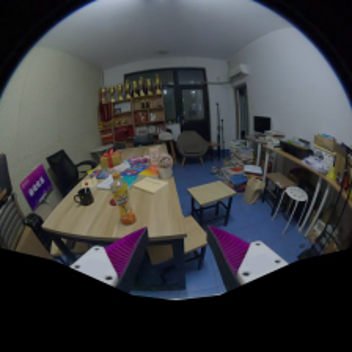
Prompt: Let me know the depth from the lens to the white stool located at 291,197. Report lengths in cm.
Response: 101.2 centimetres.

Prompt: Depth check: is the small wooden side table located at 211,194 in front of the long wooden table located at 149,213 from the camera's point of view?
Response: No.

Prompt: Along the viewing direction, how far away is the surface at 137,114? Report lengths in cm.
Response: 325.3 centimetres.

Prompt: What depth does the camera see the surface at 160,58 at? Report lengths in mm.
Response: 2825 millimetres.

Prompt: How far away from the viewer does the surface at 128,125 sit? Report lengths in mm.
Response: 3304 millimetres.

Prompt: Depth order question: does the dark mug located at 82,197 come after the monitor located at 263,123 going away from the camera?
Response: No.

